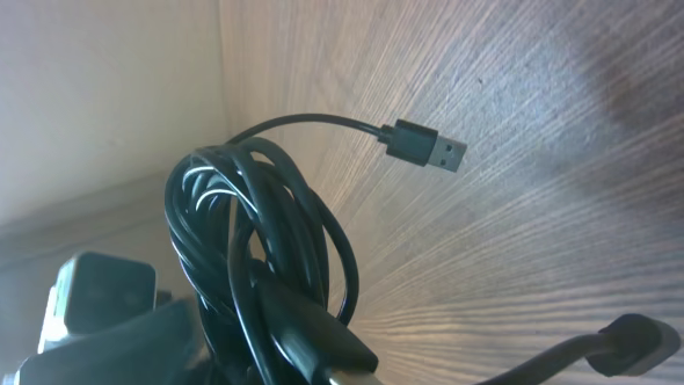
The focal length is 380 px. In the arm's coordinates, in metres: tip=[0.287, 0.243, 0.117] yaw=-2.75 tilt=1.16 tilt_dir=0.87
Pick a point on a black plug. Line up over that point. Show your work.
Black plug: at (646, 340)
Where the gripper would land: (638, 188)
Error right in the image ≈ 0.038 m
Error up in the image ≈ -0.038 m
Image right, in the arm's axes = (cos(yaw), sin(yaw)) = (cos(-2.75), sin(-2.75)) = (-0.924, -0.382)
Image up, in the arm's axes = (-sin(yaw), cos(yaw)) = (0.382, -0.924)
Move = error right × image right + error up × image up = 0.038 × (-0.924, -0.382) + (-0.038) × (0.382, -0.924) = (-0.050, 0.021) m
Goal = tip + move = (0.287, 0.243) + (-0.050, 0.021) = (0.237, 0.264) m
Distance to move = √((-0.050)² + 0.021²) = 0.054 m
Lined up before the move (within 0.02 m)? 0.054 ≥ 0.02, so no
